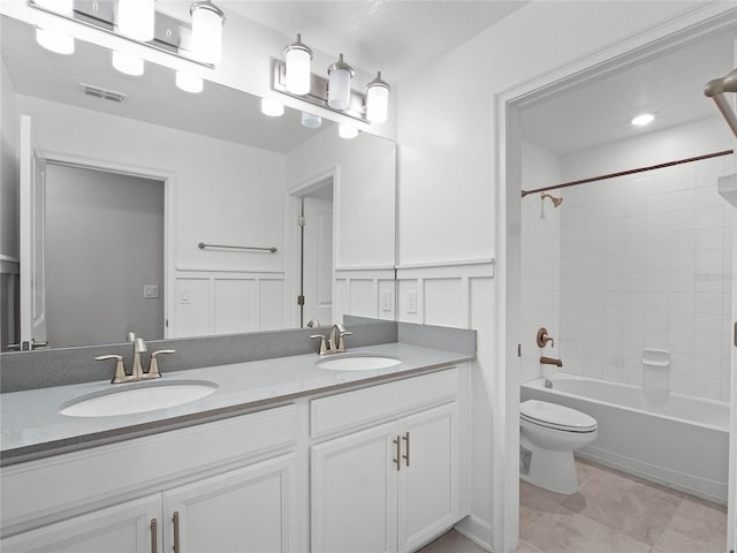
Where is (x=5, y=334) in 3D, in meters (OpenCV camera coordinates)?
(-1.13, 0.18, 1.15)

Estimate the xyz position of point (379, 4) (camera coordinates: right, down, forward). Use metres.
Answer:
(0.05, -1.15, 1.56)

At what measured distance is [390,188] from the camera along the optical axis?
215cm

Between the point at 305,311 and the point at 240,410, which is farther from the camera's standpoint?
the point at 305,311

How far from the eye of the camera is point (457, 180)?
6.01 ft

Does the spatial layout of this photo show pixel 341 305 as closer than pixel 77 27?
No

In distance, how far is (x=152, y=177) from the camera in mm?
1411

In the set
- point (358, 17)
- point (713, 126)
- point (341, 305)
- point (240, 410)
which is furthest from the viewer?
point (713, 126)

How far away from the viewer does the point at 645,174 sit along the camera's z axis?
2840 millimetres

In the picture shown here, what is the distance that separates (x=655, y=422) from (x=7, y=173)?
10.8 ft

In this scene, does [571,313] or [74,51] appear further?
[571,313]

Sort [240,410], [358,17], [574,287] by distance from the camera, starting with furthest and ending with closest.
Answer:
1. [574,287]
2. [358,17]
3. [240,410]

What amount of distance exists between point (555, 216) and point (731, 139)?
1.18 metres

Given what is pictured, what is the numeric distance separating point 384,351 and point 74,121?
5.07 feet

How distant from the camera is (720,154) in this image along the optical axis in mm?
2184

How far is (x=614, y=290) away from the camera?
299 centimetres

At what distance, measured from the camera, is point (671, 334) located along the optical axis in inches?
106

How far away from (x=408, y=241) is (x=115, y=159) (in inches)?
54.5

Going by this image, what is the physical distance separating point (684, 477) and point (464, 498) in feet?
4.77

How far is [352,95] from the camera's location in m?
1.98

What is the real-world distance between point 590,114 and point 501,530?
255cm

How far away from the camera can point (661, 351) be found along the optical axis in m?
2.73

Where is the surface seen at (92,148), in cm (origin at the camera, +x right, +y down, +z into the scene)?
(-96, -45, 129)
